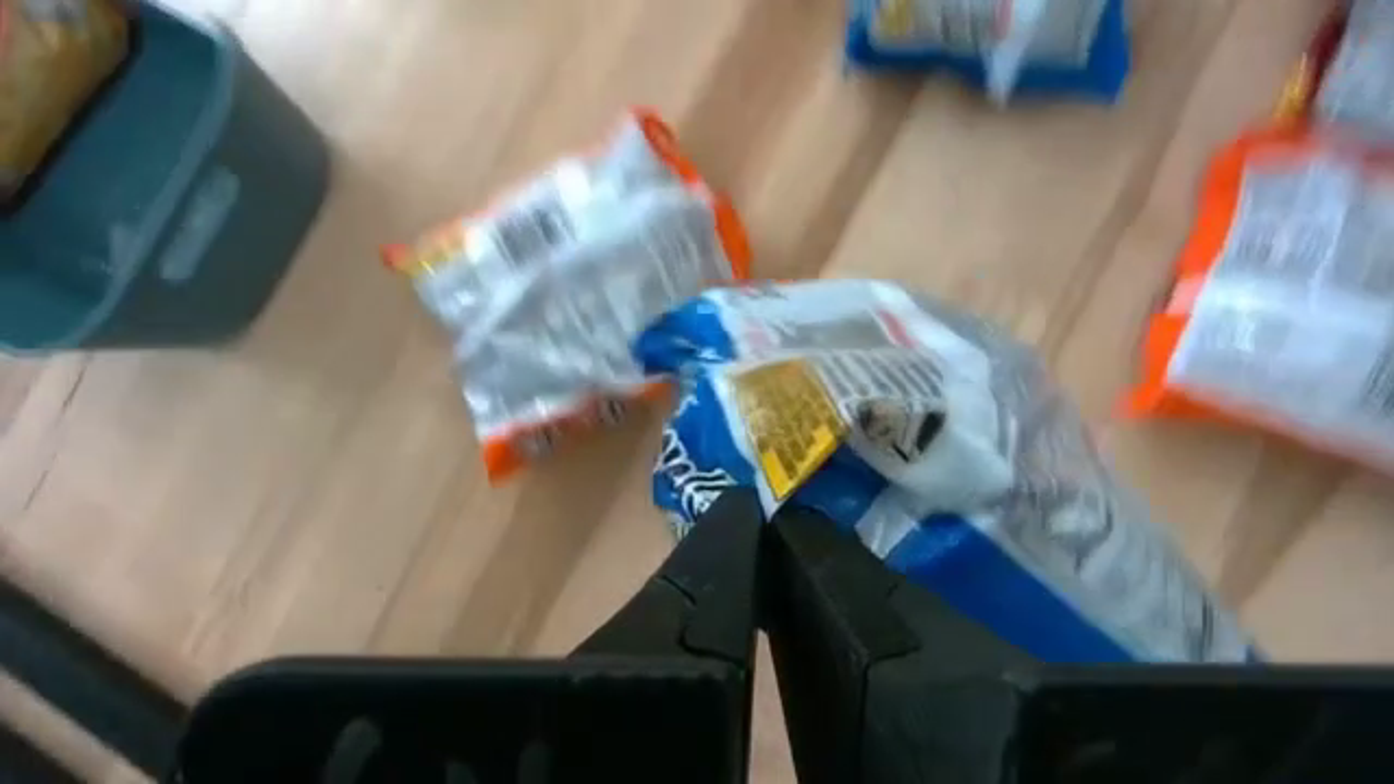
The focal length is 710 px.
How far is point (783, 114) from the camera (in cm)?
30.3
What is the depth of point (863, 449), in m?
0.107
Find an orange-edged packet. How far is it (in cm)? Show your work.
Position in the image: (545, 275)
Endpoints: (456, 358), (731, 207)
Span in the image = sqrt((731 - 456)^2 + (358 - 207)^2) = 314 px
Real span ≈ 12.2 cm
Depth = focal length * real span / span in the image = 710 * 12.2 / 314 = 27.6 cm
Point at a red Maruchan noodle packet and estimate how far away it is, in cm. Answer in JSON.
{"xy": [1270, 334], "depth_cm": 24.0}
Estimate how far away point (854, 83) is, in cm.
30.0
